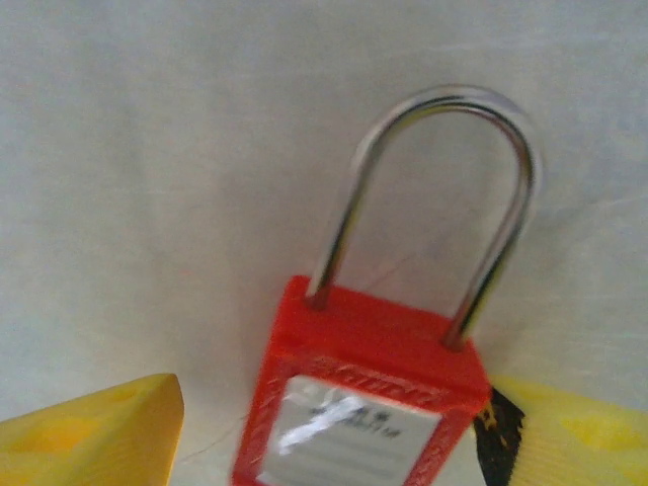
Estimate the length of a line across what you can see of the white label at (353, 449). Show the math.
Actual size ≈ 2.7 cm
Endpoints: (273, 426), (412, 466)
Size in the image = sqrt((412 - 273)^2 + (466 - 426)^2) = 145 px
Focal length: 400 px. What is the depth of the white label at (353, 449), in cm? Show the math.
Distance = focal length * actual size / size in the image = 400 * 2.7 / 145 = 7.4 cm
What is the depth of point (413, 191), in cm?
7.3
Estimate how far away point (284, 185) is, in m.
0.07
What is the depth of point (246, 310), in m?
0.09
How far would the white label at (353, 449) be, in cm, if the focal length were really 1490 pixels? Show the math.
Distance = focal length * actual size / size in the image = 1490 * 2.7 / 145 = 27.7 cm
